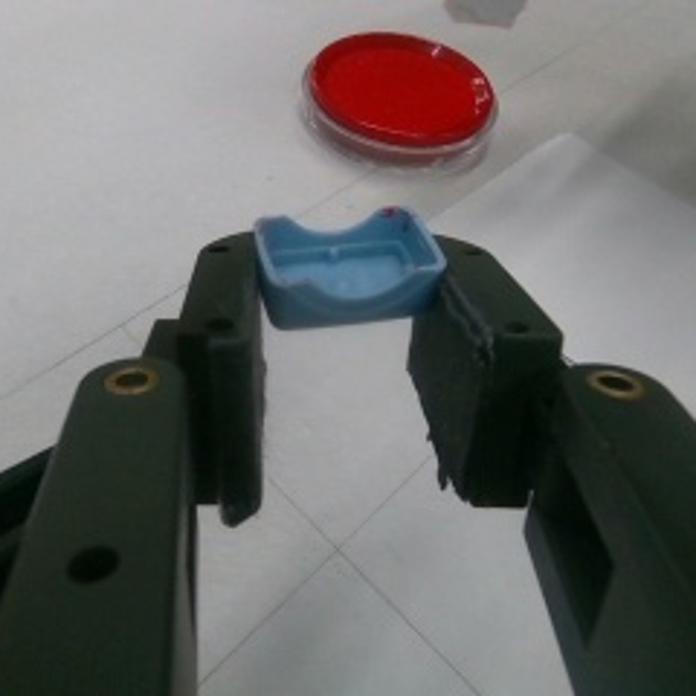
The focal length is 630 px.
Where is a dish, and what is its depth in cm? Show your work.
Location: (398, 88)
Endpoints: (307, 82), (495, 113)
Size in the image = √((495 - 307)² + (113 - 82)²) = 191 px
Physical size ≈ 7.6 cm
Depth = focal length × physical size / size in the image = 630 × 7.6 / 191 = 25.1 cm
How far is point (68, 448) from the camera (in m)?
0.07
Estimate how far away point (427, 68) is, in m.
0.27
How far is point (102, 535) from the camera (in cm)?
5.7
